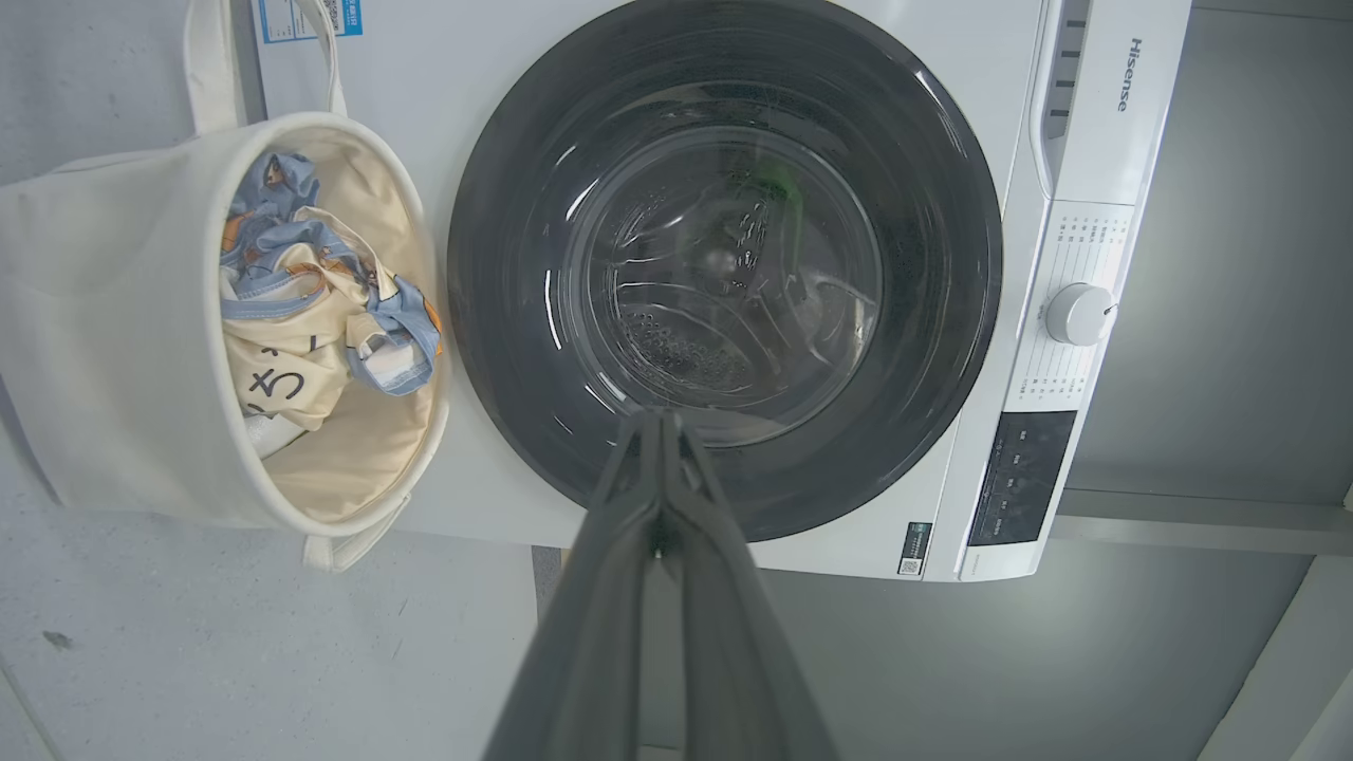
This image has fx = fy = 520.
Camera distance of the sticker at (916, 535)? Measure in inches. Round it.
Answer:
21 in
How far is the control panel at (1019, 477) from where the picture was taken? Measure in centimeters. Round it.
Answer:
50 cm
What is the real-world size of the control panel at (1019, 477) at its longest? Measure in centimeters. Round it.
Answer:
34 cm
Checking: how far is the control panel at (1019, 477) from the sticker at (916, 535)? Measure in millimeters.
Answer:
115 mm
